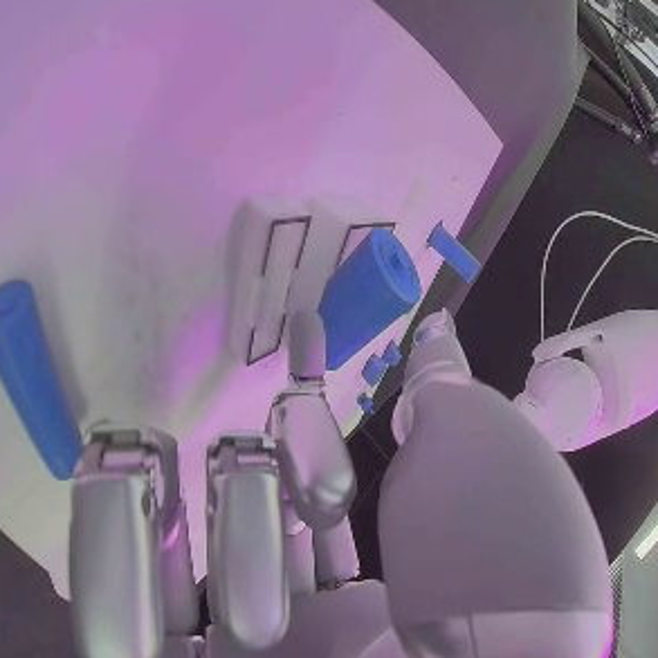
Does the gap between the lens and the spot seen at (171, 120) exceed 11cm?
no

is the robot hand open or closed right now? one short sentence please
the hand is partly open, with its fingers and thumb spread apart.

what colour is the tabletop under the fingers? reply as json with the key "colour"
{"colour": "white with a pink-purple tint"}

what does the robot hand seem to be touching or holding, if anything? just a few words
a thick blue cylinder, at a fingertip

